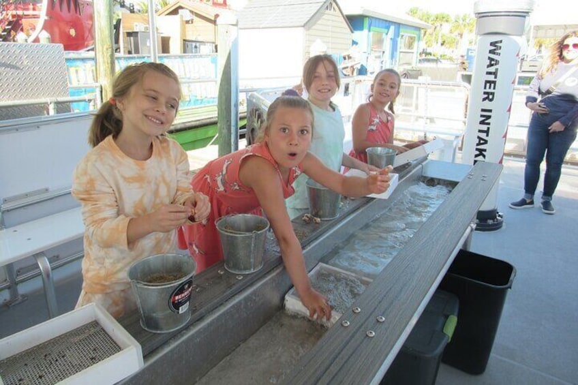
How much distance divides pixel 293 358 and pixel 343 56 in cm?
1863

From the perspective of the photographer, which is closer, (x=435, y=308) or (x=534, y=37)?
(x=435, y=308)

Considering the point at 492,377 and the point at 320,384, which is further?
the point at 492,377

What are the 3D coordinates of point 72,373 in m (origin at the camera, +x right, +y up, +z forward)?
(-0.46, -0.39, 0.86)

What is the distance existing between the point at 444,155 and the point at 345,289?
15.5ft

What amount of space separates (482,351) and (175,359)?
1.90 m

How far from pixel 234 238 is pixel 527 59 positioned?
22770 millimetres

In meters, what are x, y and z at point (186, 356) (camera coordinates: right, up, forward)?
(-0.28, -0.45, 1.12)

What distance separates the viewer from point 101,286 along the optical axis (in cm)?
150

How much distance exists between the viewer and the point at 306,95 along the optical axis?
9.78 ft

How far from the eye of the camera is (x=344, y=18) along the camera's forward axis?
20.7 meters

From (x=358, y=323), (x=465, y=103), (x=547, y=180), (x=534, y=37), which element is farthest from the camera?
(x=534, y=37)

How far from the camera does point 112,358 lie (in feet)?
2.90

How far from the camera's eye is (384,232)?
7.12 feet

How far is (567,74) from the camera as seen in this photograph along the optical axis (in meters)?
4.29

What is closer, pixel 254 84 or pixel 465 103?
pixel 465 103

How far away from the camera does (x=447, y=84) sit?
7410 millimetres

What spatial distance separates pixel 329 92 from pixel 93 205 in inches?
65.5

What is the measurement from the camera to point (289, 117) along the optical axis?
1561 millimetres

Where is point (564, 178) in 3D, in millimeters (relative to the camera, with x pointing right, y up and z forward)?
(4126, 215, 6035)

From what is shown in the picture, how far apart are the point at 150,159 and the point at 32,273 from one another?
7.60 feet

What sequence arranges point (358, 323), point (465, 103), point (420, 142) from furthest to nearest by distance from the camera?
point (465, 103), point (420, 142), point (358, 323)

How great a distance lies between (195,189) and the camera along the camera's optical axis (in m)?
2.02
